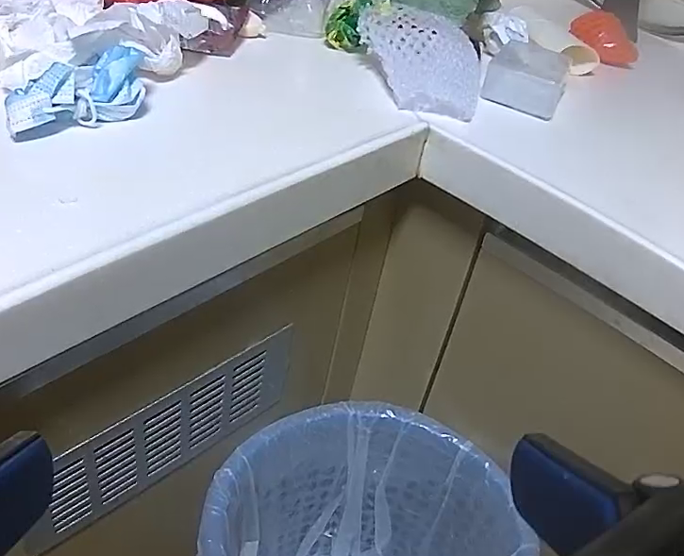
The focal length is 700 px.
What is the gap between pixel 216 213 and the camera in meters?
0.326

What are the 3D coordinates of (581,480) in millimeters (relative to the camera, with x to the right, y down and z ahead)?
(40, 33, 108)

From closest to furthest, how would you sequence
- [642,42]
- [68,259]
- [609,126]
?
1. [68,259]
2. [609,126]
3. [642,42]

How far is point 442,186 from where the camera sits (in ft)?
1.481

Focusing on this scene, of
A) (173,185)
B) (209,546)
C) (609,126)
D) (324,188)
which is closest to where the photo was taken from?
(173,185)

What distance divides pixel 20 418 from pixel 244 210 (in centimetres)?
15.3

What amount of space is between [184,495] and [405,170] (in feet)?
0.916

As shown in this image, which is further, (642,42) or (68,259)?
(642,42)

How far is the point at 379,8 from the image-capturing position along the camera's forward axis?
19.71 inches

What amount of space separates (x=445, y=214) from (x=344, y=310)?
0.108 metres

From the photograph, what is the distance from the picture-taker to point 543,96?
48.0 centimetres

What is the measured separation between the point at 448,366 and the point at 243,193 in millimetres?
261

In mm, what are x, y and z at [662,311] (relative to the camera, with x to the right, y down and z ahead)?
(187, 20, 380)

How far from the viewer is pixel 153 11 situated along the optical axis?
410 millimetres

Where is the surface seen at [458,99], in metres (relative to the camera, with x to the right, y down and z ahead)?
(0.078, -0.118, 0.456)

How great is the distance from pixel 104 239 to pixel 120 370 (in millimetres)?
96

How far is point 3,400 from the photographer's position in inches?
11.70

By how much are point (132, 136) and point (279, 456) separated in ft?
0.929

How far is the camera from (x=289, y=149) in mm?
388

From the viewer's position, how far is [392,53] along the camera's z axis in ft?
1.538

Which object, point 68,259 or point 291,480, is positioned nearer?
point 68,259

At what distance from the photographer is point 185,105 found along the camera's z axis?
414 mm

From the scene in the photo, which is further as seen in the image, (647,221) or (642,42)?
(642,42)
